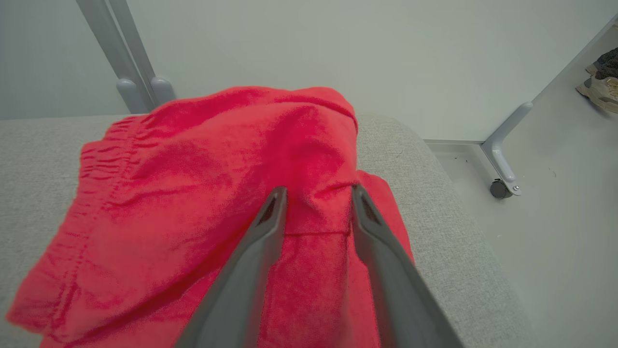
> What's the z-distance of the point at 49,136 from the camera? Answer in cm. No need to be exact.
Looks like 24 cm.
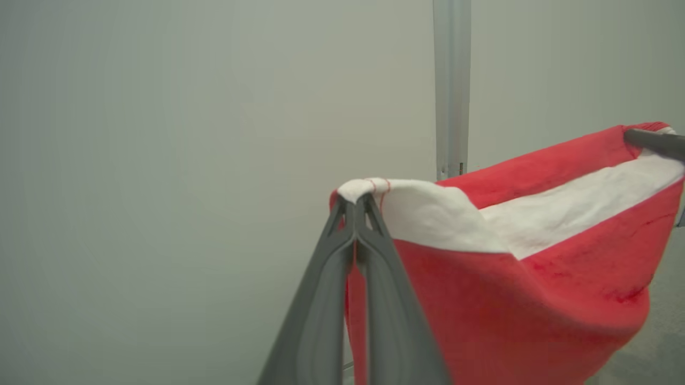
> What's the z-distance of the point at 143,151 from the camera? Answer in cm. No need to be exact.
Looks like 34 cm.
